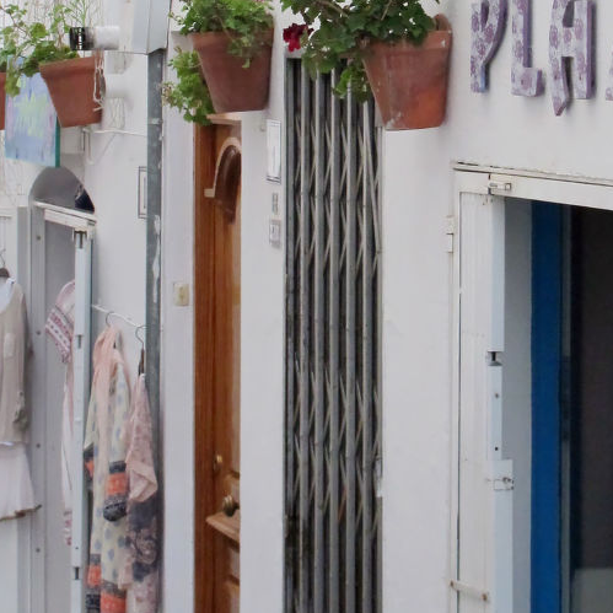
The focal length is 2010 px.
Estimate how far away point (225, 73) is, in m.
6.699
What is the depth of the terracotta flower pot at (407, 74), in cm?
537.1
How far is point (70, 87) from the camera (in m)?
8.398
